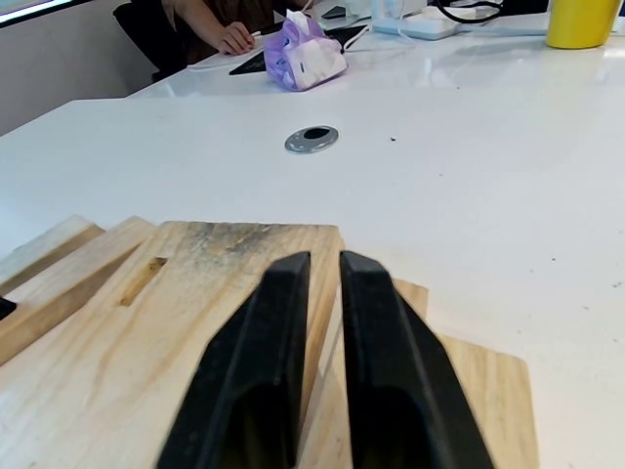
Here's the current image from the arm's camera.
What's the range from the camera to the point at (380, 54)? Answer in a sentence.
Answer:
The camera sees the point at (380, 54) at a depth of 51.4 cm.
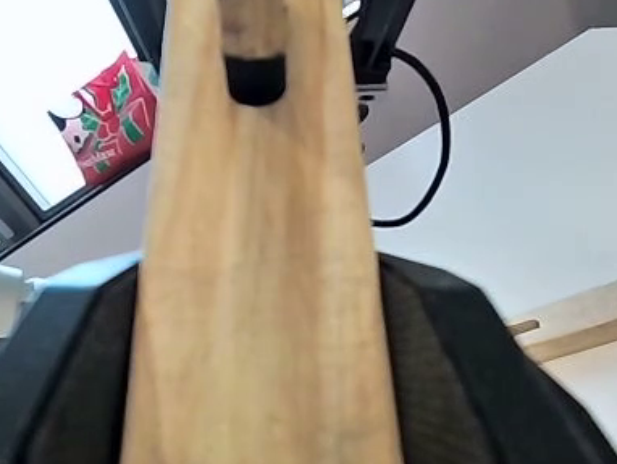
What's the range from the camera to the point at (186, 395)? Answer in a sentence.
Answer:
The camera sees the point at (186, 395) at a depth of 7.3 cm.
